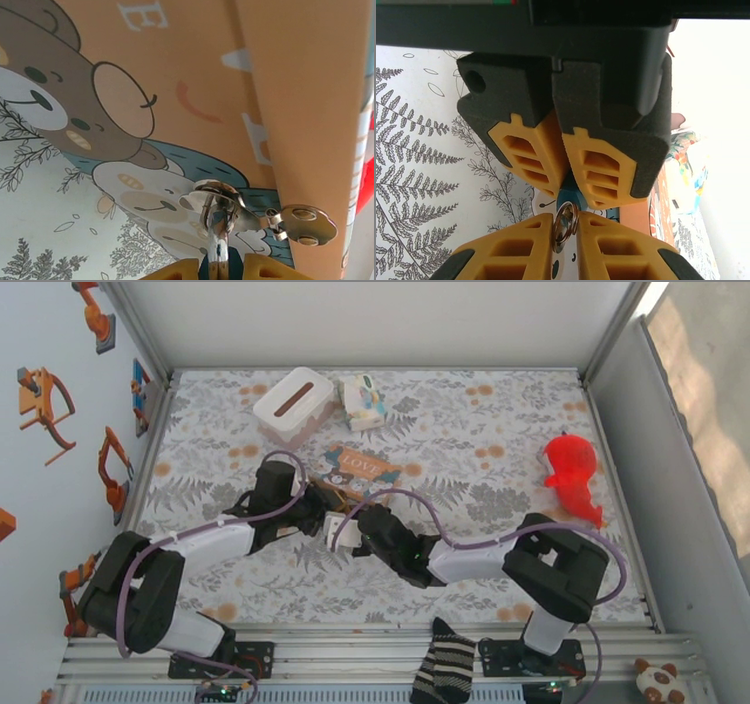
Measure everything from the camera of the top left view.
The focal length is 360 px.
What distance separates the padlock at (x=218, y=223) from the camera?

Roughly 8.2 centimeters.

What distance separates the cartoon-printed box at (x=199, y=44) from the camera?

Roughly 5.3 centimeters.

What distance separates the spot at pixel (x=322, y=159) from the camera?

Roughly 6.1 centimeters.

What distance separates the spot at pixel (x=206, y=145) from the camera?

Roughly 7.3 centimeters.

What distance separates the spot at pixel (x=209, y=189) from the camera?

Roughly 8.6 centimeters.

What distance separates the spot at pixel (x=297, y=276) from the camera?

Roughly 7.7 centimeters.

